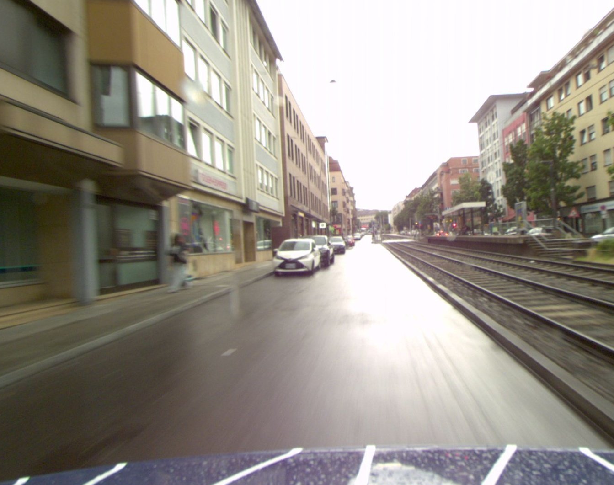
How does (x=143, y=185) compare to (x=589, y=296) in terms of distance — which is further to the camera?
(x=143, y=185)

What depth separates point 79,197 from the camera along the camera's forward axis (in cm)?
1018

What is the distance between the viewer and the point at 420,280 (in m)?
13.8

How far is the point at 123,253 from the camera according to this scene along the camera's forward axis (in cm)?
1199

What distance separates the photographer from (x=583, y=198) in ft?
118

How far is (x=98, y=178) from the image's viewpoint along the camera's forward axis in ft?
31.4

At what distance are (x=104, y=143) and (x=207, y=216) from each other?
8.52 metres

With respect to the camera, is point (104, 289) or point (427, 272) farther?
point (427, 272)

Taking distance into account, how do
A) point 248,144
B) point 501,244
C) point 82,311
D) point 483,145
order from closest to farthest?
point 82,311 → point 248,144 → point 501,244 → point 483,145

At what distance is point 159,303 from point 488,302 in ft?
26.0

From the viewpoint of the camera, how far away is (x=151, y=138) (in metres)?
11.2

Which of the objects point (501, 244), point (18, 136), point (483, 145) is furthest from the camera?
point (483, 145)

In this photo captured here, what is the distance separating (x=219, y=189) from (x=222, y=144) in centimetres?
276

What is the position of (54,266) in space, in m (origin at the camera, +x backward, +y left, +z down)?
(-10.21, 5.42, 0.52)

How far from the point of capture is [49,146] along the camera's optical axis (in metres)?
7.88

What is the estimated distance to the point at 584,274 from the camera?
41.1ft

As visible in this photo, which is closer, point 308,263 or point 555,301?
point 555,301

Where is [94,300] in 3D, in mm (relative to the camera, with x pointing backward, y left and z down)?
(-10595, 4763, 1339)

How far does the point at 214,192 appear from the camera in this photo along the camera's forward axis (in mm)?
17416

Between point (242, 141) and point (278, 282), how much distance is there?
932 cm

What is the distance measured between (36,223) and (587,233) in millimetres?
41094

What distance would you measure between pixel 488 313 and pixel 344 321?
2.84m

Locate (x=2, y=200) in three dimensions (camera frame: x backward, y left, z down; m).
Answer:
(-9.52, 6.01, -0.85)
